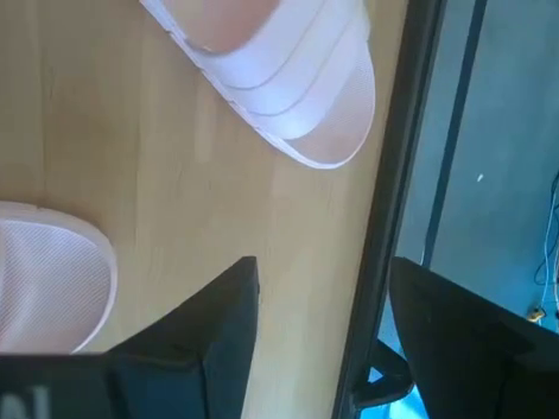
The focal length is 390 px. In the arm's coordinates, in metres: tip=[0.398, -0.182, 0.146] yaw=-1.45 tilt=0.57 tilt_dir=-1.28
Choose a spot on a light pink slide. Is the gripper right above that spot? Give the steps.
Light pink slide: pixel (278, 51)
Spot straight below the gripper: (162, 184)
Gap right in the image ≈ 0.044 m
Gap up in the image ≈ 0.072 m
Image right, in the arm's axes = (cos(yaw), sin(yaw)) = (cos(-1.45), sin(-1.45)) = (0.121, -0.993)
Image up, in the arm's axes = (-sin(yaw), cos(yaw)) = (0.993, 0.121)
Move = gap right × image right + gap up × image up = 0.044 × (0.121, -0.993) + 0.072 × (0.993, 0.121) = (0.077, -0.035) m
New position = tip + move = (0.398, -0.182) + (0.077, -0.035) = (0.475, -0.217) m
Length of the move = √(0.077² + (-0.035)²) = 0.085 m
Lined up (within 0.02 m)? 0.085 ≥ 0.02, so no
